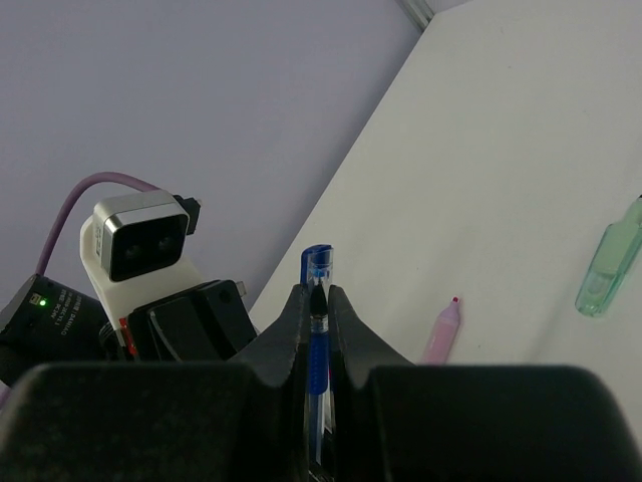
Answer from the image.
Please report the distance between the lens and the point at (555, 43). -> Approximately 49.8 centimetres
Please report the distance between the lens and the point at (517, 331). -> Approximately 35.5 centimetres
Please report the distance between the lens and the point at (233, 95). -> Approximately 64.9 centimetres
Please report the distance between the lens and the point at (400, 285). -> Approximately 48.4 centimetres
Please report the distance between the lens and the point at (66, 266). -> Approximately 58.5 centimetres
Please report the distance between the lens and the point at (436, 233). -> Approximately 48.4 centimetres
